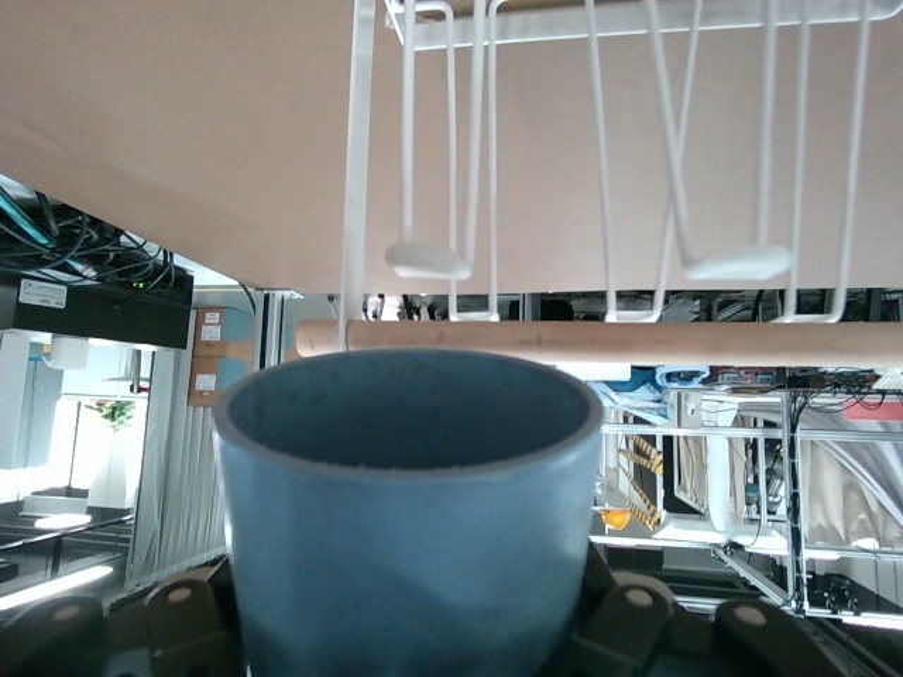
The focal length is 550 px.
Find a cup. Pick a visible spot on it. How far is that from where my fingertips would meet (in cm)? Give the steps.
Where the fingertips would meet: pixel (421, 551), depth ≈ 16.4 cm
Cup: pixel (409, 487), depth ≈ 8.0 cm
Forward = object depth - fingertip depth = 8.0 - 16.4 = -8.4 cm
Right of the fingertips ≈ 0.4 cm
Down from the fingertips ≈ -4.1 cm
Total distance = sqrt(forward^2 + right^2 + down^2) = sqrt((-8.4)^2 + 0.4^2 + (-4.1)^2) = 9.4 cm
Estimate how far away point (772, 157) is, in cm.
40.5
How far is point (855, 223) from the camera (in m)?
0.53
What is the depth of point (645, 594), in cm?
10.9
